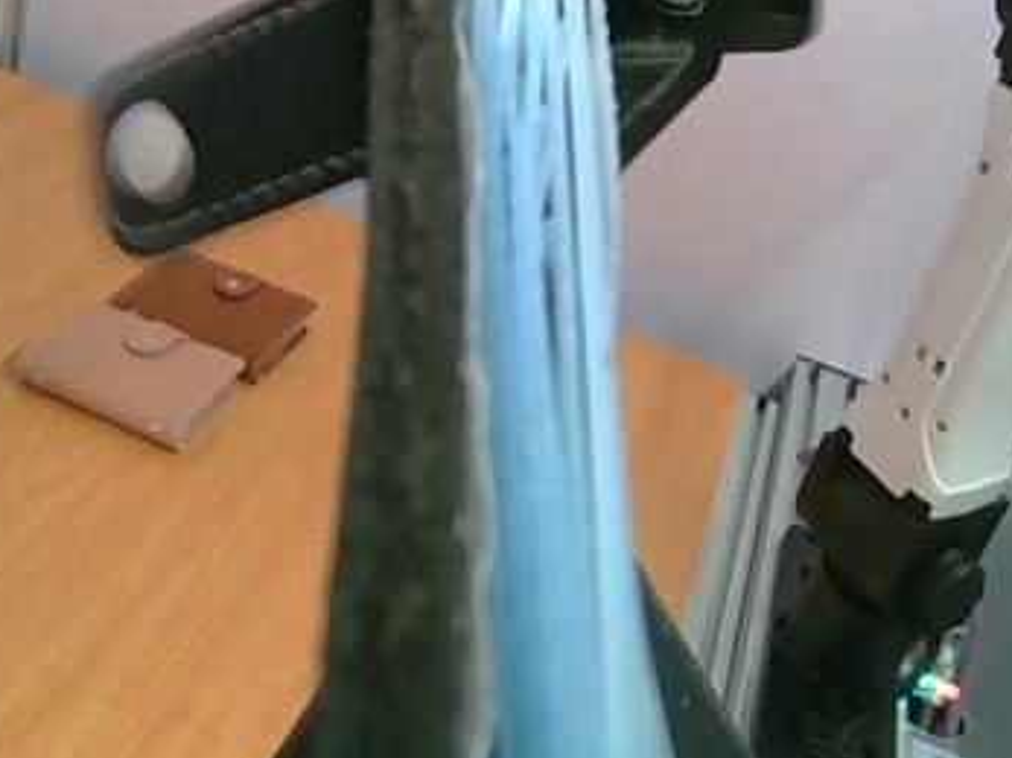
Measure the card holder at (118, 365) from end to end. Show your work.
Real span ≈ 11.0 cm
Edge pixels: (47, 332), (217, 408)
Span in pixels = √((217 - 47)² + (408 - 332)²) = 186 px
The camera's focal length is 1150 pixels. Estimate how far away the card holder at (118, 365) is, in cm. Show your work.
Depth = focal length × real span / span in pixels = 1150 × 11.0 / 186 = 68.0 cm
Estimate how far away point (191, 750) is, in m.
0.473
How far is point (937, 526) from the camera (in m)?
0.508
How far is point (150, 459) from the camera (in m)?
0.611
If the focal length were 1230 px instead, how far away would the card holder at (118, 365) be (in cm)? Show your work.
Depth = focal length × real span / span in pixels = 1230 × 11.0 / 186 = 72.7 cm
